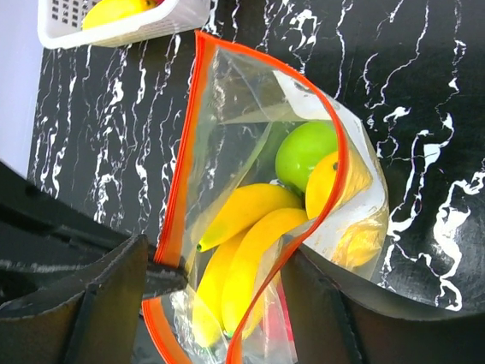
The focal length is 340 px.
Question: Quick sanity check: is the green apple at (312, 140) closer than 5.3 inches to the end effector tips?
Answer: No

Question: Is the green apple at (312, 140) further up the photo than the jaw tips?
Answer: Yes

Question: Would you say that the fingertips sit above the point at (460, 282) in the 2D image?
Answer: Yes

